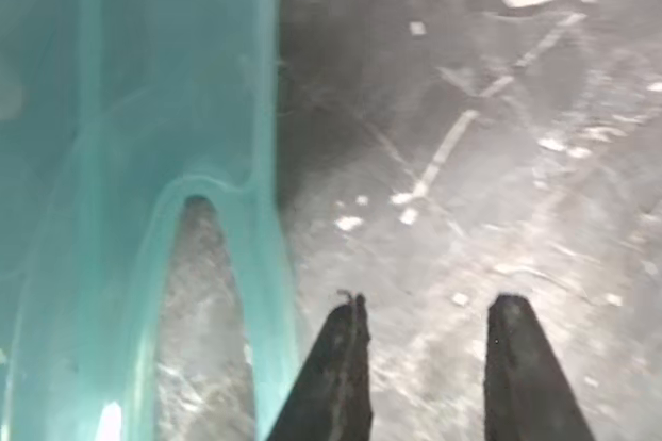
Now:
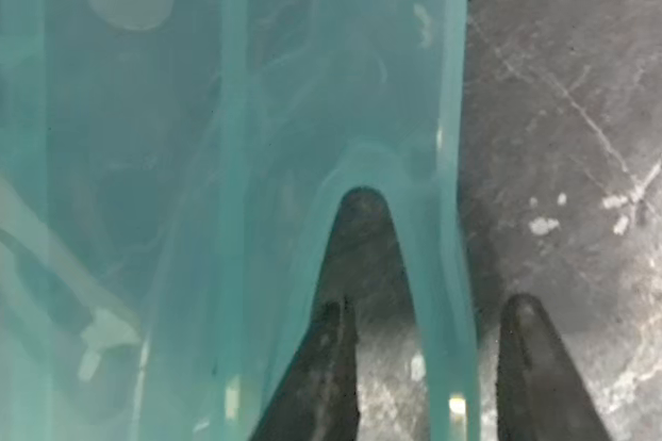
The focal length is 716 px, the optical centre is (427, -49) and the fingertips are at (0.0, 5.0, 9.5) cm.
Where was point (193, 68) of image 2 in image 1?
[52, 116]
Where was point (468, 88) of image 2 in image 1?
[282, 118]
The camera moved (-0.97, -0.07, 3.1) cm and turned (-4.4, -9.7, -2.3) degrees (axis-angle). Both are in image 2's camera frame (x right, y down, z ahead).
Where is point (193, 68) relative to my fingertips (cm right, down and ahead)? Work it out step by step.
In image 1: (52, 116)
Lens distortion: small, but non-square pixels can throw off triangulation
Depth ≈ 9.5 cm
Right of the camera = (x − centre x) × depth ÷ focal length = (193 − 427) × 9.5 ÷ 716 = -3.1 cm
Down from the camera = (y − centre y) × depth ÷ focal length = (68 − (-49)) × 9.5 ÷ 716 = 1.6 cm
Offset = (right, down, depth) − fingertips = (-3.1, 1.6, 9.5) − (0.0, 5.0, 9.5) = (-3.1, -3.4, 0.0) cm
If I closed now, would that point be between the fingertips? no
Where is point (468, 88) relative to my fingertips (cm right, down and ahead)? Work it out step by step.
In image 1: (282, 118)
Lens distortion: small
Corrected for the turn = (282, 118) rotated by (4.4, 9.7, 2.3) degrees = (401, 55)
Parallax in x = 401 − 468 = -67 px
Pixels from centre = 401 − 427 = -26 px
Depth = (focal length × move right − pixels from centre × move ahead) ÷ parallax = (716 × (-0.97) − (-26) × 3.1) ÷ (-67) = (-694.52 − (-80.6)) ÷ (-67) = -613.92 ÷ (-67) = 9.2 cm
Right of the camera = (x − centre x) × depth ÷ focal length = (468 − 427) × 9.2 ÷ 716 = 0.5 cm
Down from the camera = (y − centre y) × depth ÷ focal length = (88 − (-49)) × 9.2 ÷ 716 = 1.8 cm
Offset = (right, down, depth) − fingertips = (0.5, 1.8, 9.2) − (0.0, 5.0, 9.5) = (0.5, -3.2, -0.3) cm
If I closed now, would that point be between the fingertips? no
